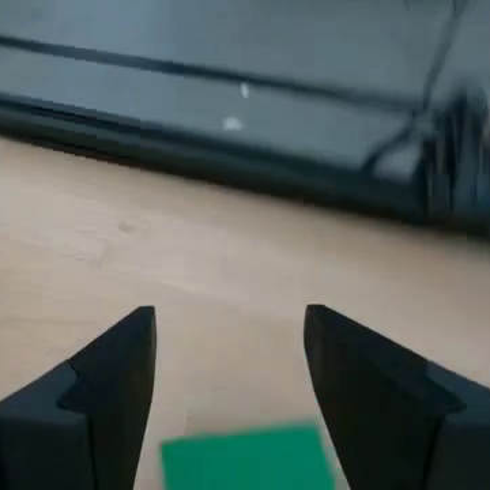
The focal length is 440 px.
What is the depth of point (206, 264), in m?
0.199
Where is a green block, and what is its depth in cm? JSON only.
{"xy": [245, 460], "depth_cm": 15.5}
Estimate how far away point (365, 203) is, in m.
0.198
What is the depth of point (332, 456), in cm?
15.4
